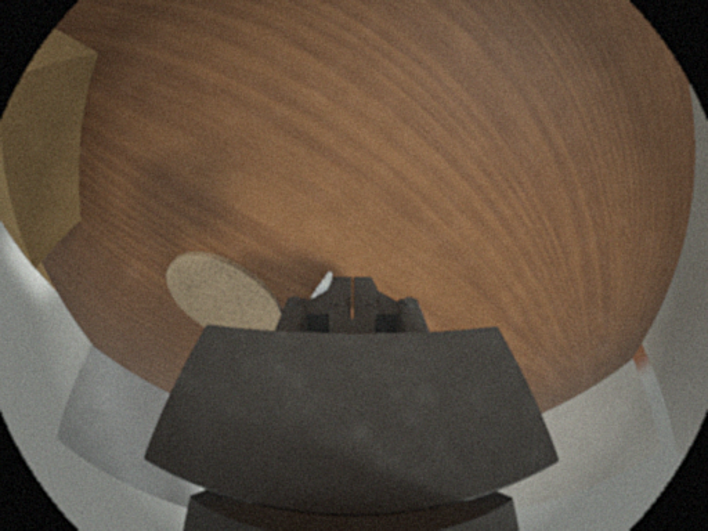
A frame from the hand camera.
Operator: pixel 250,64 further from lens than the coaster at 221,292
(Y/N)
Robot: N
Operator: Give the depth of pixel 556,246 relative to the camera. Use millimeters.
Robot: about 115 mm
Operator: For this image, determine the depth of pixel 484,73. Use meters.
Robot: about 0.062 m
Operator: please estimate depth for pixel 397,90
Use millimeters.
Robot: about 71 mm
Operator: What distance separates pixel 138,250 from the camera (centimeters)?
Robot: about 12.7 cm
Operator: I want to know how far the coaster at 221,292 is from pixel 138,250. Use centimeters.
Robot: about 8.0 cm
